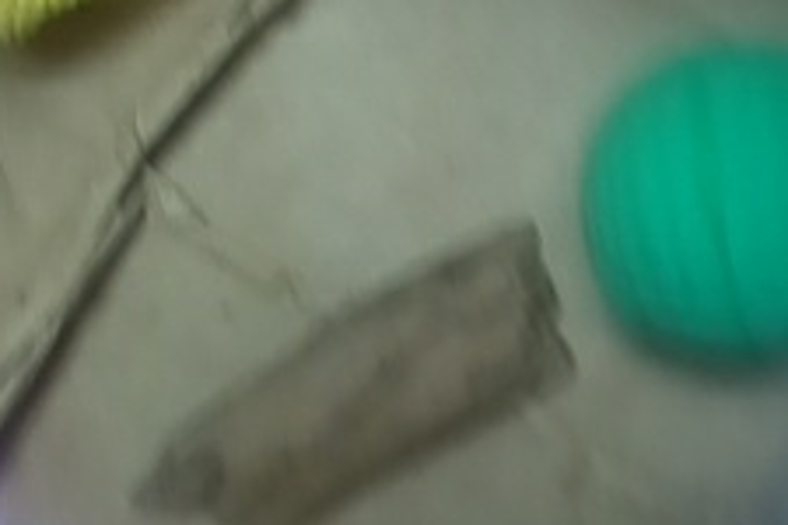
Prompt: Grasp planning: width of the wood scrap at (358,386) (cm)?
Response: 2.3 cm

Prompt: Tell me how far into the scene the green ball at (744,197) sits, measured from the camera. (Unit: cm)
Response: 15.5 cm

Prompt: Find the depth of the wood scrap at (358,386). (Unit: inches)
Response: 6.4 in

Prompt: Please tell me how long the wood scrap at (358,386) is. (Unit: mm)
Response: 65 mm

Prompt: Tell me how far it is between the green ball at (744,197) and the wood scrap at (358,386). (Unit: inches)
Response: 2.3 in

